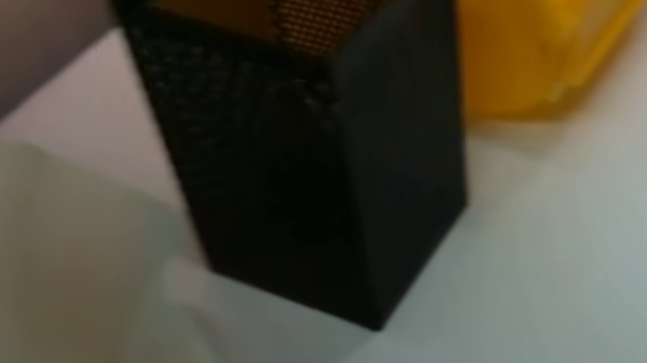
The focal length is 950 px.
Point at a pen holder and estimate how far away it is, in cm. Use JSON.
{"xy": [309, 111], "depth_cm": 25.2}
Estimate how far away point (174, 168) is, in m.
0.297
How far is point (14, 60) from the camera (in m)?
0.437
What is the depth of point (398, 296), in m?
0.320
